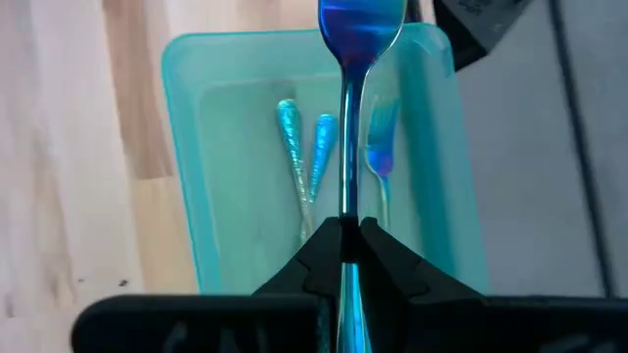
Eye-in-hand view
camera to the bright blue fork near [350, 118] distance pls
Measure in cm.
10.2 cm
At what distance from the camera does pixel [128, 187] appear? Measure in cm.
23.2 cm
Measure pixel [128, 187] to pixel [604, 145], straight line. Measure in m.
1.852 m
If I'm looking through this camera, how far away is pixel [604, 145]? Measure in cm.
140.5 cm
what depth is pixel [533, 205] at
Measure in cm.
128.8 cm
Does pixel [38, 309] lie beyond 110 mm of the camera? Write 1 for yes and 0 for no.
1
